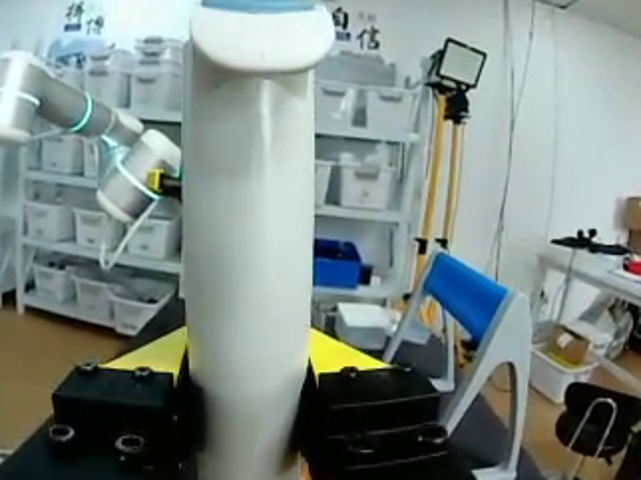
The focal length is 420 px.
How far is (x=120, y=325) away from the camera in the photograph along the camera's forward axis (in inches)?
84.60

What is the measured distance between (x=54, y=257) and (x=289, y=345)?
3035 millimetres

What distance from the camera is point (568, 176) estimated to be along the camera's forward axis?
2824 millimetres

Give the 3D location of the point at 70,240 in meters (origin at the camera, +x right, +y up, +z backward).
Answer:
(-1.533, -0.040, -2.279)

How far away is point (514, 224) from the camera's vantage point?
2845mm

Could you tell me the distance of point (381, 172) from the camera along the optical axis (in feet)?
6.915

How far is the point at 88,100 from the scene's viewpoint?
81.9 cm

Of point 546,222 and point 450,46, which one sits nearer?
point 450,46

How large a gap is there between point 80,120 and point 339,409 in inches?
37.33

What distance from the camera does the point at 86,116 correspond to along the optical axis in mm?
813

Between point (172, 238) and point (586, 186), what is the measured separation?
10.006 ft

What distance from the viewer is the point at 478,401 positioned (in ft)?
2.313

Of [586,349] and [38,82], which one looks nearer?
[38,82]

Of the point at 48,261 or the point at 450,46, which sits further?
the point at 48,261

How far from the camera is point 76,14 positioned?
242.1 centimetres

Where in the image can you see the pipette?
(245, 291)

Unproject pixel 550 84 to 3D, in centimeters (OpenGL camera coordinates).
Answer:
(180.9, 108.4, -271.1)

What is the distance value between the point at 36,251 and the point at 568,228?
3934 mm
